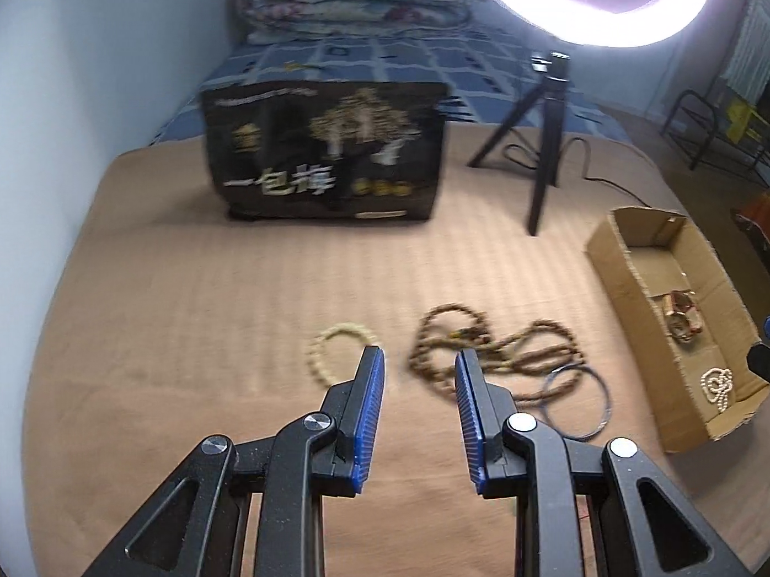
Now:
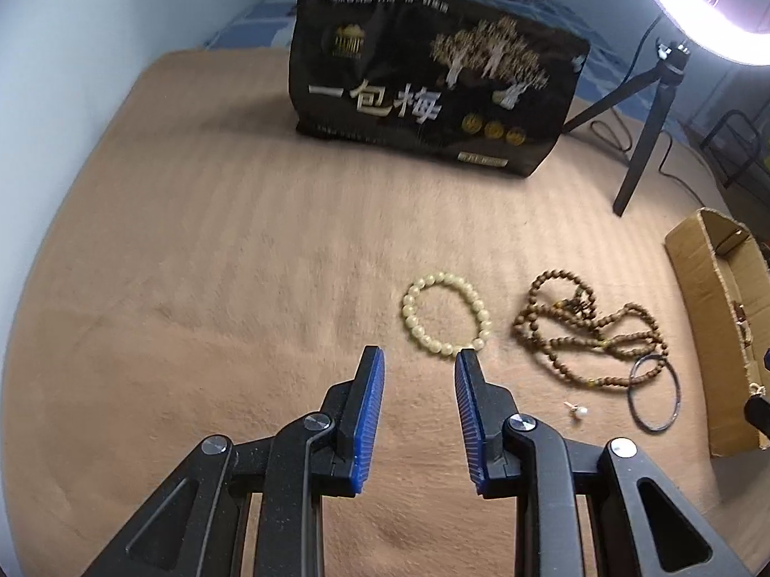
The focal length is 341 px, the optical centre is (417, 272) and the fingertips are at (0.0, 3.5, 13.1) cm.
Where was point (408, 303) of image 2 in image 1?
[314, 352]
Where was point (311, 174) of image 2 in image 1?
[239, 253]
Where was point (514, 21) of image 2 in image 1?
[372, 88]
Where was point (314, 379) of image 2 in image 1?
[248, 418]
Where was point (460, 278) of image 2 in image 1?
[359, 324]
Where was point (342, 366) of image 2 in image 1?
[267, 405]
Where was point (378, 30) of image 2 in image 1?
[268, 123]
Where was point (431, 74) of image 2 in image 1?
[316, 151]
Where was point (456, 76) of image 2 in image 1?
[337, 148]
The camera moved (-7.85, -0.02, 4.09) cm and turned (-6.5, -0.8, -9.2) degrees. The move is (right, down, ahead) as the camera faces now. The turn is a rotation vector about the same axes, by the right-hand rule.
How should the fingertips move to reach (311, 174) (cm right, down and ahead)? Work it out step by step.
Same point in image 1: (239, 253)
Lens distortion: too large to triangulate
Estimated depth ~ 26.1 cm
Right of the camera ~ -8.6 cm
Down from the camera ~ -8.0 cm
Offset = (right, down, depth) - fingertips = (-8.6, -8.0, 26.1) - (0.0, 3.5, 13.1) = (-8.6, -11.5, 13.0) cm
Would closing now pinch that exact spot? no
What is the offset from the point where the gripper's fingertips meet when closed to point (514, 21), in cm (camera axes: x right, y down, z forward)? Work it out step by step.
Same point in image 1: (372, 88)
Lens distortion: too large to triangulate
Estimated depth ~ 19.4 cm
Right of the camera ~ 7.2 cm
Down from the camera ~ -18.5 cm
Offset = (right, down, depth) - fingertips = (7.2, -18.5, 19.4) - (0.0, 3.5, 13.1) = (7.2, -22.0, 6.3) cm
Would closing now pinch that exact spot? no
